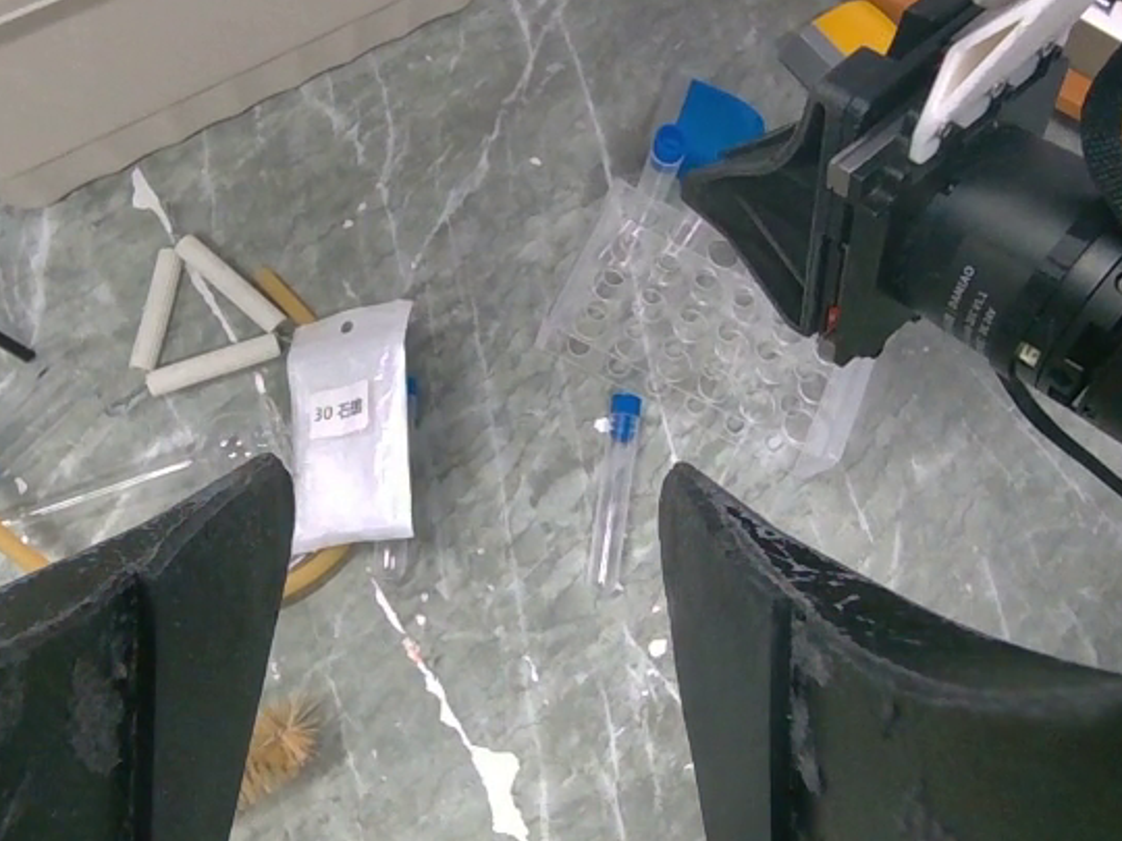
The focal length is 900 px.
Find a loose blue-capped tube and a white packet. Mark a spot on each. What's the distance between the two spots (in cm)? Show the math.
Loose blue-capped tube: pixel (613, 482), depth ≈ 38.3 cm
White packet: pixel (350, 426), depth ≈ 35.1 cm
Offset across the image ≈ 11.0 cm
Depth offset = 38.3 − 35.1 = 3.2 cm
Distance = √(offset across the image² + depth offset²) = √(11.0² + 3.2²) = 11.5 cm
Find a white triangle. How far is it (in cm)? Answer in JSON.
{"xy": [194, 310], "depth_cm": 38.7}
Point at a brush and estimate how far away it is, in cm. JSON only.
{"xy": [281, 746], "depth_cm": 32.0}
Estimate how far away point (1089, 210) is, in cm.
21.8
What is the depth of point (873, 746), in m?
0.062
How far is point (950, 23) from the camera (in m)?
0.233
